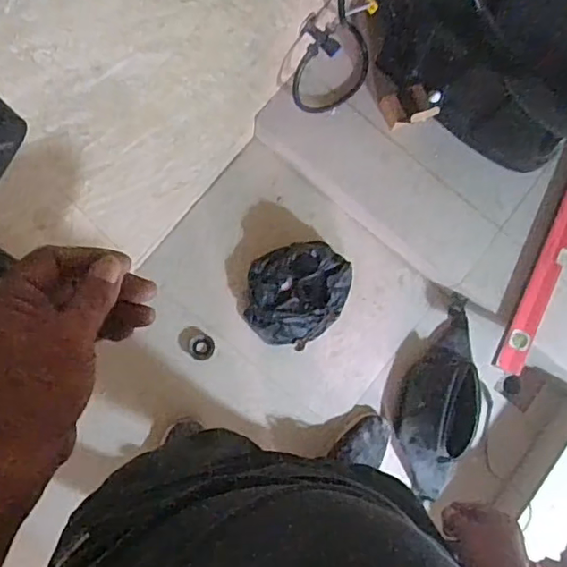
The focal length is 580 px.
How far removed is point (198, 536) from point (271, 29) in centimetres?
89.8

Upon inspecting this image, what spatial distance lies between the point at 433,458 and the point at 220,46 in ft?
3.142

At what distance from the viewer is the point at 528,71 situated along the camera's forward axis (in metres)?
1.211

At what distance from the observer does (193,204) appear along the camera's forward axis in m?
1.349

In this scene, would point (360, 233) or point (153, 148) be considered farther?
point (360, 233)

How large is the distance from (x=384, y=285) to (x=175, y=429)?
1.911ft

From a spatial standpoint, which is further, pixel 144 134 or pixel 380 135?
pixel 380 135

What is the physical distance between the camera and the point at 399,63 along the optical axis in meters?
1.263

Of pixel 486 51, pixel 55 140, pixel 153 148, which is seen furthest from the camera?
pixel 486 51

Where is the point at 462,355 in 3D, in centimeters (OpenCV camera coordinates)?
(41.6, 16.7, 134.0)

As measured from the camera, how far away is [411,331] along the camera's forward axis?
4.551 ft

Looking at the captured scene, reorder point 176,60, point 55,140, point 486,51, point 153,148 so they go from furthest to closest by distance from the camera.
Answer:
point 486,51, point 153,148, point 176,60, point 55,140

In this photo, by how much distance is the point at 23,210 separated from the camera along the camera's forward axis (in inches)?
27.33

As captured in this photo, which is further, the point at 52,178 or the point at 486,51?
the point at 486,51

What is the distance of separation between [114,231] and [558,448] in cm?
104.5

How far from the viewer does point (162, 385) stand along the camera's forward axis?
129.1 cm

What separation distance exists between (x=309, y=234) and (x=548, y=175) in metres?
0.552

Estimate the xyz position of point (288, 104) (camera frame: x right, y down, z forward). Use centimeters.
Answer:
(1.1, -40.4, 130.3)

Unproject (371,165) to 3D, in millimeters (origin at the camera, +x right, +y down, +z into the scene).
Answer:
(200, -269, 1312)

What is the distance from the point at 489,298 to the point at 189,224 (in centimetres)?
70.7

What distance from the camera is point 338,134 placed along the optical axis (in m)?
1.315

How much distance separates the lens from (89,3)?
553 mm

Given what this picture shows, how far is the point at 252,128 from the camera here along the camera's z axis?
133.0 cm
